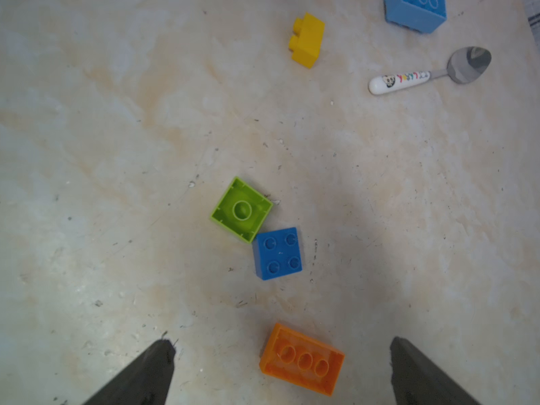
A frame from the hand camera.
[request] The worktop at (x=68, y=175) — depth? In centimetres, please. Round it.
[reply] Roughly 15 cm.
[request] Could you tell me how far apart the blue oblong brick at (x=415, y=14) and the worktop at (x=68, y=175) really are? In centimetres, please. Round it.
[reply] My estimate is 32 cm.
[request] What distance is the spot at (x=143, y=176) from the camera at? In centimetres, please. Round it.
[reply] It's roughly 16 cm from the lens.
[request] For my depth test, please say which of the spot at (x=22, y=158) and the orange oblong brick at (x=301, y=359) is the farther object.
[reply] My answer is the orange oblong brick at (x=301, y=359).
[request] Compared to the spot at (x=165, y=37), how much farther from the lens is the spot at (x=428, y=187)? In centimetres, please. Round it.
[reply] My estimate is 7 cm.
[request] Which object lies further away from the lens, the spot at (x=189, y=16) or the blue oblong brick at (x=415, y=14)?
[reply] The blue oblong brick at (x=415, y=14) is deeper.
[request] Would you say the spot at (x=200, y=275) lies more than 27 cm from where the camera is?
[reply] no
